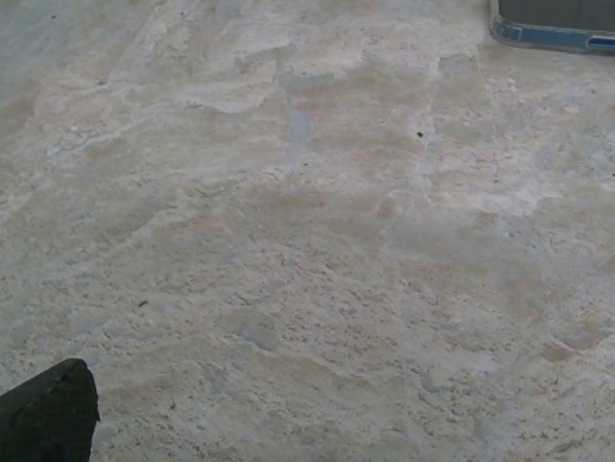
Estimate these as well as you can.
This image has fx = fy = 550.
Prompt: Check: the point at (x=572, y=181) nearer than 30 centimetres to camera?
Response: Yes

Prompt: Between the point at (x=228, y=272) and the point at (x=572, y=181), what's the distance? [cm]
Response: 12.4 centimetres

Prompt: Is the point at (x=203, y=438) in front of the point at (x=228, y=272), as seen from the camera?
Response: Yes

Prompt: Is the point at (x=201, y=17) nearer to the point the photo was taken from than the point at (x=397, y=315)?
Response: No

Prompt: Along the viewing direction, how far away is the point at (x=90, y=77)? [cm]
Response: Somewhere near 23.8 centimetres.

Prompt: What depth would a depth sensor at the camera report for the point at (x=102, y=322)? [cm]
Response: Roughly 16.0 centimetres from the viewpoint.

